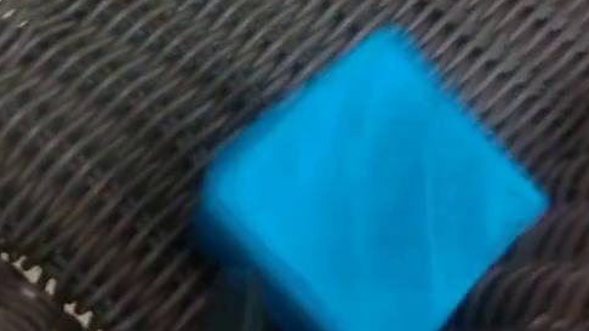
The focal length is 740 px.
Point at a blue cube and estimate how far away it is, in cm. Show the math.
Location: (367, 197)
Edge pixels: (275, 106), (453, 310)
Size in pixels = sqrt((453 - 275)^2 + (310 - 106)^2) = 271 px
True size ≈ 5.2 cm
Depth = focal length * true size / size in pixels = 740 * 5.2 / 271 = 14.2 cm
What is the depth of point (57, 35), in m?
0.205
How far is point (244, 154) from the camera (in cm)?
14.7
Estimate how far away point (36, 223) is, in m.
0.186
